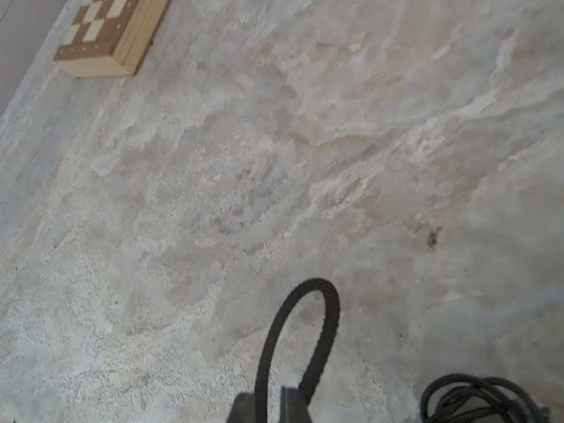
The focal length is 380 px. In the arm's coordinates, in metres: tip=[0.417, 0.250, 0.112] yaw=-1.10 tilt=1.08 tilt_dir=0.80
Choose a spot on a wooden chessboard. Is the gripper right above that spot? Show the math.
Wooden chessboard: pixel (111, 32)
Going straight down, the gripper lands at: (373, 418)
Offset right in the picture ≈ -0.199 m
Offset up in the picture ≈ 0.312 m
Picture right, in the arm's axes = (cos(yaw), sin(yaw)) = (cos(-1.10), sin(-1.10)) = (0.454, -0.891)
Picture up, in the arm's axes = (-sin(yaw), cos(yaw)) = (0.891, 0.454)
Move = offset right × picture right + offset up × picture up = -0.199 × (0.454, -0.891) + 0.312 × (0.891, 0.454) = (0.188, 0.319) m
Goal = tip + move = (0.417, 0.250) + (0.188, 0.319) = (0.605, 0.569) m
Distance to move = √(0.188² + 0.319²) = 0.370 m
Lined up (within 0.02 m)? 0.370 ≥ 0.02, so no
